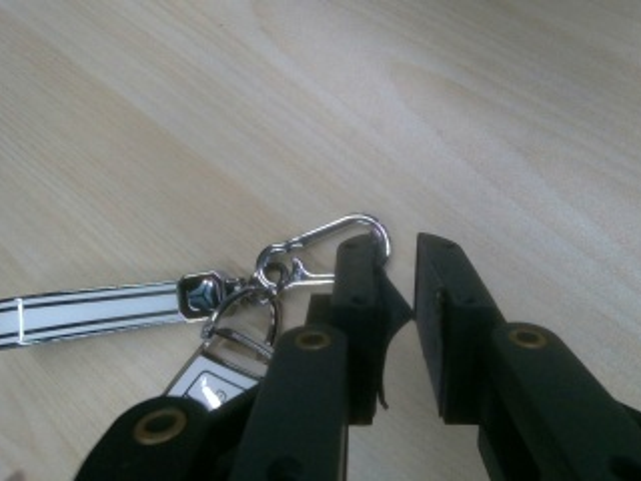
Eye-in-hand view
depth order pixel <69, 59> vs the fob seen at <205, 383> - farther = pixel <69, 59>
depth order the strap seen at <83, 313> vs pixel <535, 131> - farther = the strap seen at <83, 313>
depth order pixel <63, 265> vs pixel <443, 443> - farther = pixel <63, 265>
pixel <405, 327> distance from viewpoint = 134 mm
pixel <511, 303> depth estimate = 127 mm
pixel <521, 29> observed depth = 136 mm
